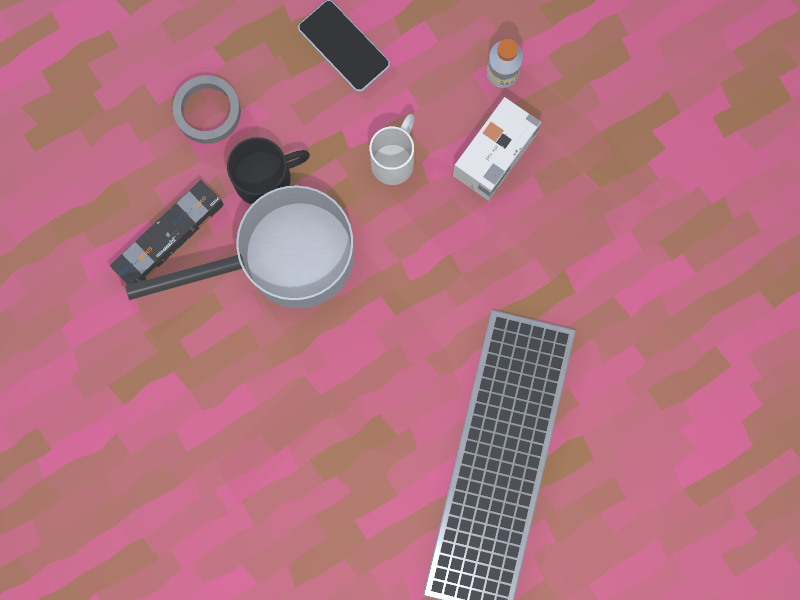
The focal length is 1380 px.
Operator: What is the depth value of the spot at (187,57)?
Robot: Maybe 2.1 metres.
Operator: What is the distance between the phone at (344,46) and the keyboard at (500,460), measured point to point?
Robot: Straight line: 0.7 metres.
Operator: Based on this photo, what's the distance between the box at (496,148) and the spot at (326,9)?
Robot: Close to 0.4 metres.
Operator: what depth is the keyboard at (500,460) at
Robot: Roughly 2.0 metres from the viewpoint.
